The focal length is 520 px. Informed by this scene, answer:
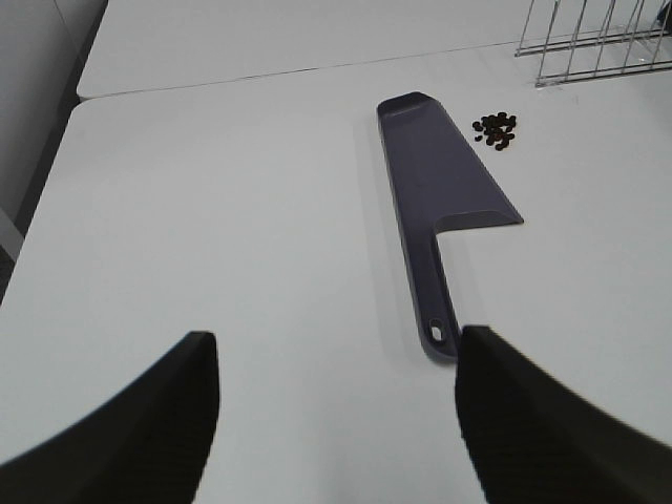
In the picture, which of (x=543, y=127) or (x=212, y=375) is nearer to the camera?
(x=212, y=375)

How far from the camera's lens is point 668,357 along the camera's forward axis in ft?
1.24

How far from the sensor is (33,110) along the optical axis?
0.66m

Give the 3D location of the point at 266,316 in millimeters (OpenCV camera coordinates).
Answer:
(-56, 72, 428)

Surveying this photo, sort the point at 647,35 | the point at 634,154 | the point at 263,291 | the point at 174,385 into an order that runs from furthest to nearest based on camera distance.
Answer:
the point at 647,35, the point at 634,154, the point at 263,291, the point at 174,385

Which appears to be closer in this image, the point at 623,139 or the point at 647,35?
the point at 623,139

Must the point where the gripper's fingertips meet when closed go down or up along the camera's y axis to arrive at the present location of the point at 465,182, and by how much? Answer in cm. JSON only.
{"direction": "up", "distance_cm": 7.8}

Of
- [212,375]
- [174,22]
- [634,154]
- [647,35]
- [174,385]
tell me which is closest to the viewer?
[174,385]

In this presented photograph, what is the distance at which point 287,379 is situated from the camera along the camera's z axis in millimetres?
389

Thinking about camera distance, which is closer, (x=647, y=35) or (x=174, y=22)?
(x=647, y=35)

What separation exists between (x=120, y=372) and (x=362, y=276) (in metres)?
0.21

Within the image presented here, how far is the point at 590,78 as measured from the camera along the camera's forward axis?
2.040ft

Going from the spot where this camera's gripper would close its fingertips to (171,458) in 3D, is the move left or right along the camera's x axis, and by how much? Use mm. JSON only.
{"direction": "left", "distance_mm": 28}

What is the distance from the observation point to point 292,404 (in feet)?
1.23

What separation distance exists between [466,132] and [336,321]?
279mm

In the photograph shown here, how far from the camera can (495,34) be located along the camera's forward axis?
71.0cm

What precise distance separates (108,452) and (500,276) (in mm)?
405

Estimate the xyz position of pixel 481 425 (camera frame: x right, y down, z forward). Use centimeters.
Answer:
(3.0, 4.0, 10.5)

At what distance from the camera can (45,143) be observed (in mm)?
669

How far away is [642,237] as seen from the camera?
0.46 m

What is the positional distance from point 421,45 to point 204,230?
403 mm

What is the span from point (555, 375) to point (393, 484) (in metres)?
0.14

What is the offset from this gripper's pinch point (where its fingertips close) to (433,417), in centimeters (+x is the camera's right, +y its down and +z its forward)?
(6.8, 9.8, 24.0)

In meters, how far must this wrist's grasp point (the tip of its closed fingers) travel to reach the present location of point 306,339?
0.30

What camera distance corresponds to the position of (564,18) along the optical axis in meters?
0.72

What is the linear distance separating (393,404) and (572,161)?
0.32 meters

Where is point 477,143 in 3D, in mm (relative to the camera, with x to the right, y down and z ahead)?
(154, -93, 561)
